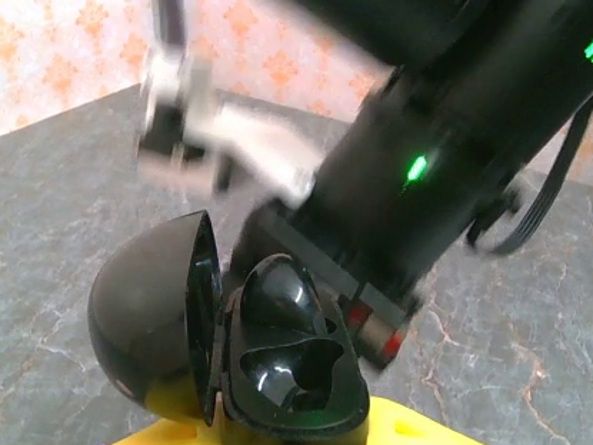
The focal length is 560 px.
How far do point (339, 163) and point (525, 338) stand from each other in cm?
29.3

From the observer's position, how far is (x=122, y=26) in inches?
32.33

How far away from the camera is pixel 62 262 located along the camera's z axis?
18.22 inches

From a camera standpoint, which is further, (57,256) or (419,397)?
(57,256)

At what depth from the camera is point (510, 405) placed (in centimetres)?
36.5

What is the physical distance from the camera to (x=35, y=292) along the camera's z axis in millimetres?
429

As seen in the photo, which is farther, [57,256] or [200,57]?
[200,57]

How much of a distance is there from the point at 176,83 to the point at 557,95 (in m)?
0.131

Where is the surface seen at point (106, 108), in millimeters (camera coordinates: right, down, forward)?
(-257, -155, 756)

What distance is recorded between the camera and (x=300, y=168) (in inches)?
7.92

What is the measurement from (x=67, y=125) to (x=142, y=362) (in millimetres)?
704

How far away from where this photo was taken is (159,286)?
0.234 ft

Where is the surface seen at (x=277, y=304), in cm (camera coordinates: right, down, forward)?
(-0.3, 1.3, 9.1)

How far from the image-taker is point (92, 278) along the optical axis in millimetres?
449

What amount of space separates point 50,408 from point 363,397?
323 mm

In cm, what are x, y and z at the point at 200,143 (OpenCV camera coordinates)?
(-3.5, -2.9, 20.7)

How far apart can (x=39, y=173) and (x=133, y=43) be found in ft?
1.120

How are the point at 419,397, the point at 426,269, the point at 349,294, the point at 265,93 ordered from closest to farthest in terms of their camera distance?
the point at 349,294 < the point at 426,269 < the point at 419,397 < the point at 265,93

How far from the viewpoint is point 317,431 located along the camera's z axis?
68 mm

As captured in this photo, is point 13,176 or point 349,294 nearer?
point 349,294

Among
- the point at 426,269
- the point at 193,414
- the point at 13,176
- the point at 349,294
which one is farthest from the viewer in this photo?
the point at 13,176

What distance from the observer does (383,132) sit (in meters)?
0.184

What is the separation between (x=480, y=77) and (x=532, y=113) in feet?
0.063
